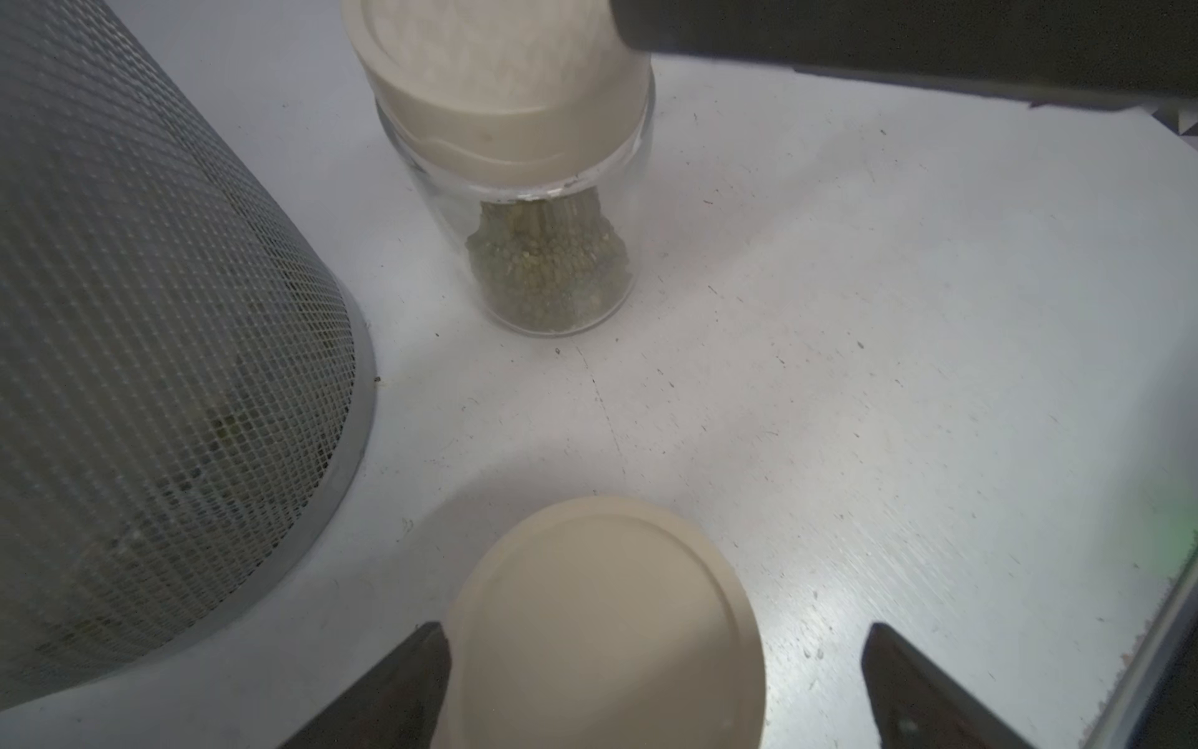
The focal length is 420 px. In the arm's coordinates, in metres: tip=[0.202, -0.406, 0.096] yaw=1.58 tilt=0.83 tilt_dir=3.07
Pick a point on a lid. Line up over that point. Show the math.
Lid: pixel (509, 87)
Going straight down, the gripper lands at: (609, 600)
Error right in the image ≈ -0.032 m
Error up in the image ≈ 0.113 m
Image right, in the arm's axes = (cos(yaw), sin(yaw)) = (cos(1.58), sin(1.58)) = (-0.009, 1.000)
Image up, in the arm's axes = (-sin(yaw), cos(yaw)) = (-1.000, -0.009)
Move = error right * image right + error up * image up = -0.032 * (-0.009, 1.000) + 0.113 * (-1.000, -0.009) = (-0.113, -0.033) m
Goal = tip + move = (0.202, -0.406) + (-0.113, -0.033) = (0.089, -0.439) m
Distance to move = sqrt((-0.113)^2 + (-0.033)^2) = 0.118 m
Already lined up (within 0.02 m)? 0.118 >= 0.02, so no
